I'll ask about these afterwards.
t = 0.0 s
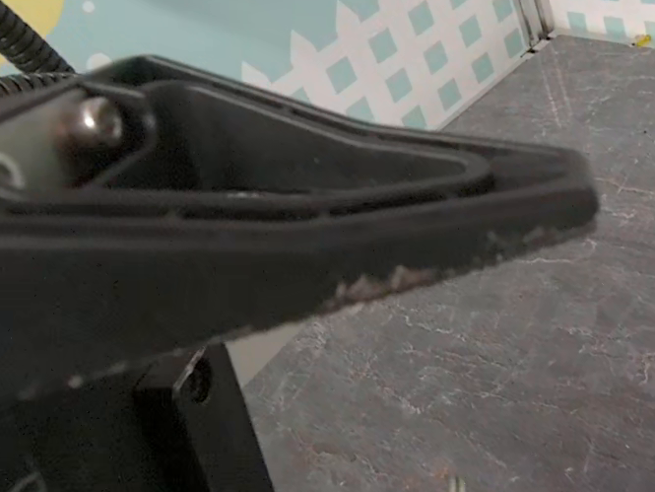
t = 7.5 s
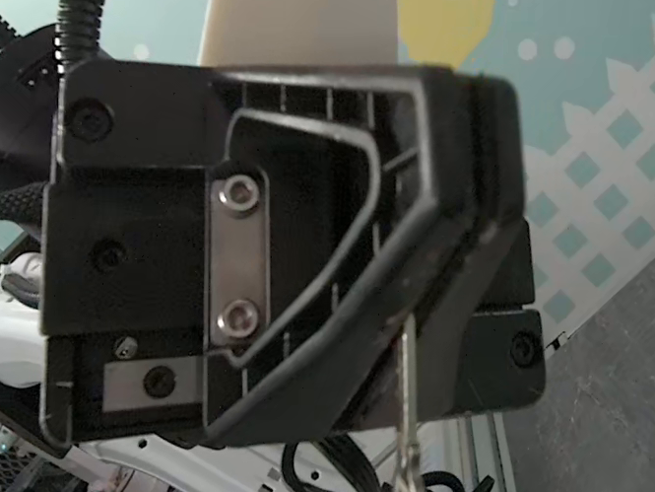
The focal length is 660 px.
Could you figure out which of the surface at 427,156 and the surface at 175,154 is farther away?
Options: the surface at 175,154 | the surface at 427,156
the surface at 175,154

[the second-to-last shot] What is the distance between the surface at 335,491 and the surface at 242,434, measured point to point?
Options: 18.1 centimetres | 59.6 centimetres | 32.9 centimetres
32.9 centimetres

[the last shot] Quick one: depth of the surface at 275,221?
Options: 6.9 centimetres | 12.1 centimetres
12.1 centimetres

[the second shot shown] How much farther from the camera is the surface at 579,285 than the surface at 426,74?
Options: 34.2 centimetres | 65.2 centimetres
65.2 centimetres

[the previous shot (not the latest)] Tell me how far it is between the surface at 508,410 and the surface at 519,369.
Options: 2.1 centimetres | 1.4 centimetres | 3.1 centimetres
3.1 centimetres

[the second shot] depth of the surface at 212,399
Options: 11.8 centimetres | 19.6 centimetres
11.8 centimetres

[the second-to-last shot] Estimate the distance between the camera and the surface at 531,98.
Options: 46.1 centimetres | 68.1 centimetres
68.1 centimetres

